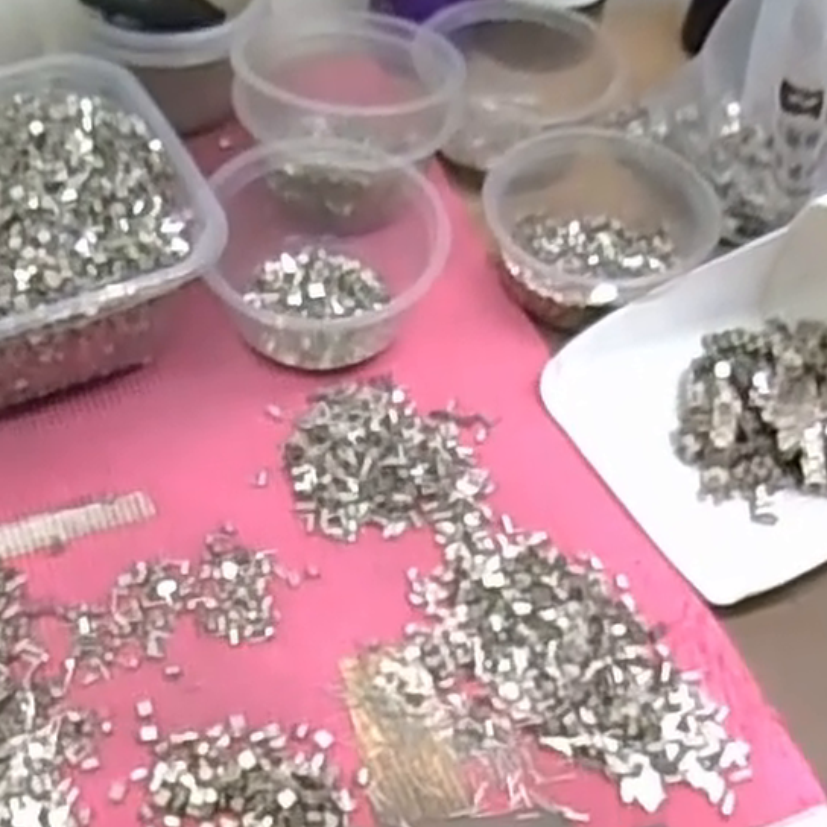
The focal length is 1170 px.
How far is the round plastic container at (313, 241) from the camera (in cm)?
57.0
